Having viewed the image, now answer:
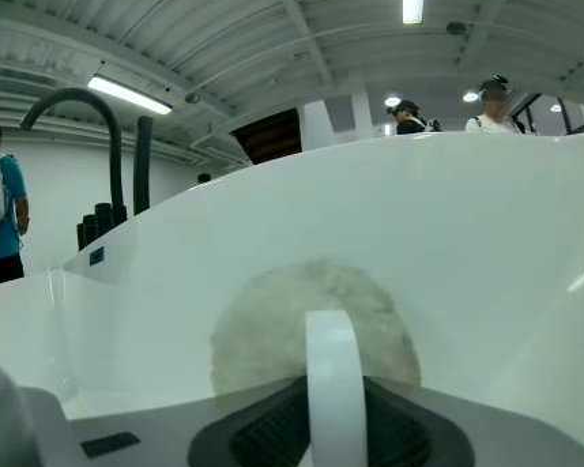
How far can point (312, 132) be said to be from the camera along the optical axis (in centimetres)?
341.2

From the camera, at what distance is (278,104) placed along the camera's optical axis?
117.60 inches

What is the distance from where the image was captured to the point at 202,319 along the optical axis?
0.524 feet

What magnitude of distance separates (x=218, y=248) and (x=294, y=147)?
162.09 inches

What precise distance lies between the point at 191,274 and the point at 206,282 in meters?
0.019

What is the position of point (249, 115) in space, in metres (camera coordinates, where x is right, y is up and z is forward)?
(-0.713, 1.878, 3.219)

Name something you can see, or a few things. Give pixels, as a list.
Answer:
- tub wall (556, 260)

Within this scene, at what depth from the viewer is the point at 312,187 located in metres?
0.149

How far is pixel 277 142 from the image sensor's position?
3903 mm

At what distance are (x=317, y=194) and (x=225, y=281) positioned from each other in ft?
0.308

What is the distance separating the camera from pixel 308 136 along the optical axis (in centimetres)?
318.5

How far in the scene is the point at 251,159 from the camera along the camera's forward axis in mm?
4308

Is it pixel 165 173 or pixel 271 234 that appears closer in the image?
pixel 271 234

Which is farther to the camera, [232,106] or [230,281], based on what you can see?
[232,106]

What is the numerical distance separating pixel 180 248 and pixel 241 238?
0.068 metres

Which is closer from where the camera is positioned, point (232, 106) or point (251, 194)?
point (251, 194)

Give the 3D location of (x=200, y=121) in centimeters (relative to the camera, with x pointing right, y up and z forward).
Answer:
(-160.4, 193.6, 345.7)

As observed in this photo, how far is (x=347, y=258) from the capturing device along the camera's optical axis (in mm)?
122
